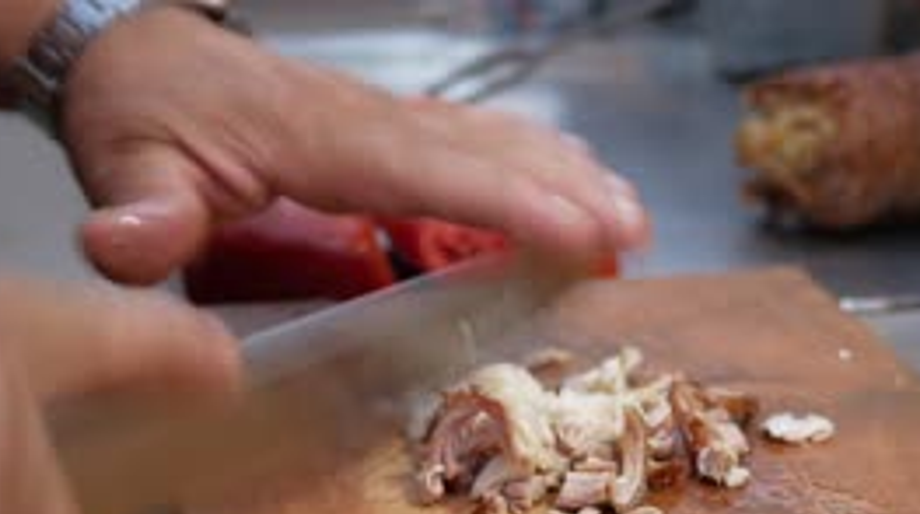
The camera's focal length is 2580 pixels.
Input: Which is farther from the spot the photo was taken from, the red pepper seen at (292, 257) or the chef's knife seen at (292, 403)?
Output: the red pepper
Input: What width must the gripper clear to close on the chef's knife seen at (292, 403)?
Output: about 55 millimeters
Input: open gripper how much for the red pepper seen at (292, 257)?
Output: about 42 millimeters
